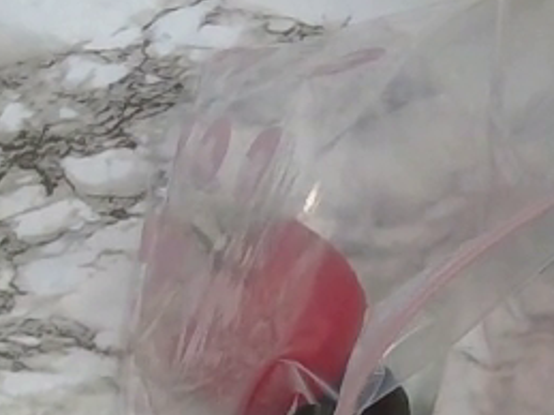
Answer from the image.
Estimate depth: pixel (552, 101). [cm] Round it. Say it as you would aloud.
Fifty-one centimetres
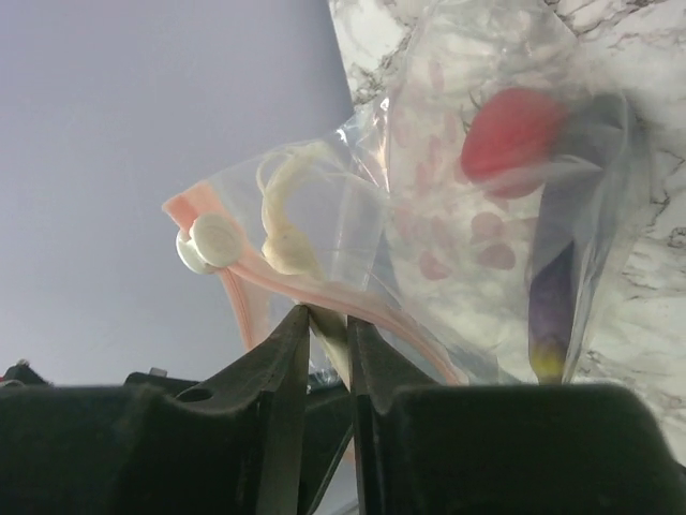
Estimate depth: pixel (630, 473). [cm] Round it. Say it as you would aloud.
Three centimetres
